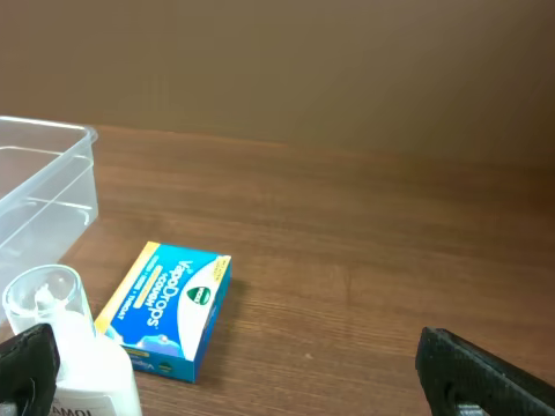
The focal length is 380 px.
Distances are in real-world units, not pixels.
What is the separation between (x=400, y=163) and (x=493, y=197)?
0.134m

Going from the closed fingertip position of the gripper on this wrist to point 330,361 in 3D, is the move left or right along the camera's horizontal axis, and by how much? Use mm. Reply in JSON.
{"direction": "right", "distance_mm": 48}

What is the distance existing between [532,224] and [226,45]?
1.560 feet

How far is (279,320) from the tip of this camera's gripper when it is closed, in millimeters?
235

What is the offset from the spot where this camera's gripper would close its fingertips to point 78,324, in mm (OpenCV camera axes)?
(-78, 16, 60)

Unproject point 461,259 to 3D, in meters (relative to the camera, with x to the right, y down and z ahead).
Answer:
(0.197, 0.055, 0.418)

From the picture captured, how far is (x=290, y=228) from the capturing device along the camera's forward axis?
17.06 inches

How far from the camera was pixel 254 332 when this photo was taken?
308 mm

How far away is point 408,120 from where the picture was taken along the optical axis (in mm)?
602

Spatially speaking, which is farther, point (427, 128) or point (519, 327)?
point (427, 128)

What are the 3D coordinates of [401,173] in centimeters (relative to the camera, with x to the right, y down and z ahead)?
(18.3, -5.1, 57.4)

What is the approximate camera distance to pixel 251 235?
41.5cm

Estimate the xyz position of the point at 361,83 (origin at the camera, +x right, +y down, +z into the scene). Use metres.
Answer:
(0.124, -0.186, 0.572)

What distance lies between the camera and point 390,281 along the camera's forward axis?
0.377m

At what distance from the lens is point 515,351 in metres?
0.323

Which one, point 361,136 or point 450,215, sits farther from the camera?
point 361,136

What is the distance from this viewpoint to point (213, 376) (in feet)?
0.889

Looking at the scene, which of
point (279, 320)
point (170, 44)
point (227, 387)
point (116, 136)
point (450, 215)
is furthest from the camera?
point (116, 136)

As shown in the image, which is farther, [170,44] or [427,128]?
[427,128]

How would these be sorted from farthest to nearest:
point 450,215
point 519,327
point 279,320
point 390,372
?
point 450,215 > point 519,327 > point 279,320 > point 390,372

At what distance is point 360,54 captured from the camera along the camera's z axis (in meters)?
0.550

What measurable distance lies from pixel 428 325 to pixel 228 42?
0.452m

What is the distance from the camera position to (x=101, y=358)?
0.548 feet

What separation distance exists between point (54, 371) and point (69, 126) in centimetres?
33.8

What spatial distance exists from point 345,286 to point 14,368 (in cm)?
31.9

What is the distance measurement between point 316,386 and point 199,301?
107mm

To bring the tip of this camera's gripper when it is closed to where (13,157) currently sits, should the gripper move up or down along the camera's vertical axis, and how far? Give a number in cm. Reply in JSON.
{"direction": "up", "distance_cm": 8.9}
